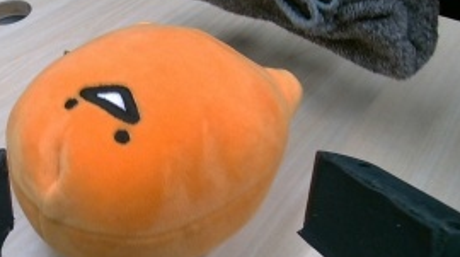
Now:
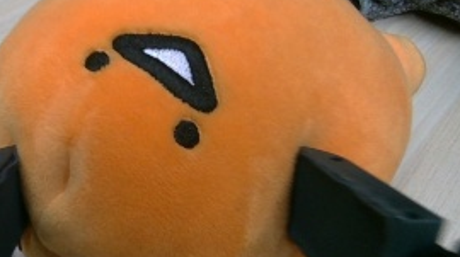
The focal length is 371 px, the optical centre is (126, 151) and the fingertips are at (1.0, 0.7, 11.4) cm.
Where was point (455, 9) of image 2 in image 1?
[378, 28]
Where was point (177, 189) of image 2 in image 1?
[118, 166]
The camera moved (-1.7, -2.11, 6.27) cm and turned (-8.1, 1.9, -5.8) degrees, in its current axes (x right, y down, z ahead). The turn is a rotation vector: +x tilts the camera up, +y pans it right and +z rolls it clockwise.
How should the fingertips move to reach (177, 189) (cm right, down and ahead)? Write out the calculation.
Match in image 1: (118, 166)
Lens distortion: small
With the camera's turn undone = (118, 166) rotated by (8.1, -1.9, 5.8) degrees = (107, 112)
Parallax in y = 112 - 189 = -77 px
Pixels from centre = 112 - 151 = -39 px
Depth = (focal length * move down - pixels from centre * move ahead) / parallax = (371 * (-2.11) - (-39) * 6.27) / (-77) = (-782.81 - (-244.53)) / (-77) = -538.28 / (-77) = 7.0 cm
Right of the camera = (x - centre x) * depth / focal length = (177 - 126) * 7.0 / 371 = 1.0 cm
Down from the camera = (y - centre y) * depth / focal length = (189 - 151) * 7.0 / 371 = 0.7 cm
Offset = (right, down, depth) - fingertips = (1.0, 0.7, 7.0) - (1.0, 0.7, 11.4) = (0.0, 0.0, -4.4) cm
Would the fingertips close on that exact spot? maybe
